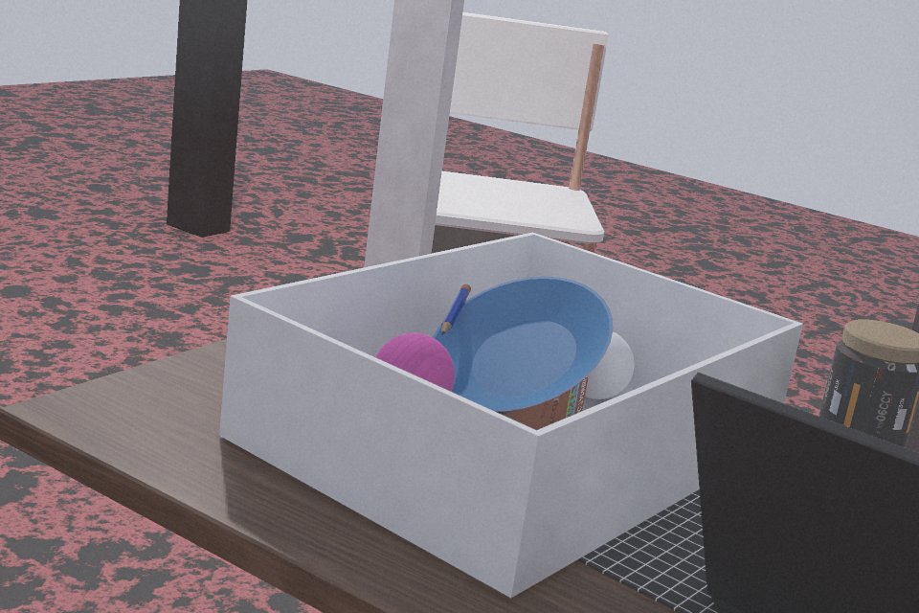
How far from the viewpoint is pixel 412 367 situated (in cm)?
95.8

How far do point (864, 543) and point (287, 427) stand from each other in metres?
0.435

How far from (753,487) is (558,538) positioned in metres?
0.165

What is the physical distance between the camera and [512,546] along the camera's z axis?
818 mm

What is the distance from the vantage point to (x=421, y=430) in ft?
2.799

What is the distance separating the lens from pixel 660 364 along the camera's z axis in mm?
1185

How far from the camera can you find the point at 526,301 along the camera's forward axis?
1.106m

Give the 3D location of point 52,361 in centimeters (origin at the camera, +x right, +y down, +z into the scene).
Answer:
(-92.3, 12.5, 279.7)

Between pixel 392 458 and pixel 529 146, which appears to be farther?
pixel 529 146

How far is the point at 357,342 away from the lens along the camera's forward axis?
108.9 cm

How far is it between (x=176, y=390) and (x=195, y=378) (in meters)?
0.032

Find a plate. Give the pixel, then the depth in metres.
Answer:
[526, 341], 1.079 metres

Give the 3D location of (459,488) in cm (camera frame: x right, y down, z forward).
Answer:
(0.0, 12.4, 84.0)

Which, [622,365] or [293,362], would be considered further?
[622,365]

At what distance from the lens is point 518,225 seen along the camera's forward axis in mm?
2699

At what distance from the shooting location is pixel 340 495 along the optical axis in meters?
0.918

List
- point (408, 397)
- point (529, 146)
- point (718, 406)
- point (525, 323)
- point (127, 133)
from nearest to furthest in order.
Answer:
point (718, 406)
point (408, 397)
point (525, 323)
point (127, 133)
point (529, 146)

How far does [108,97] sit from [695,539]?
521.2 centimetres
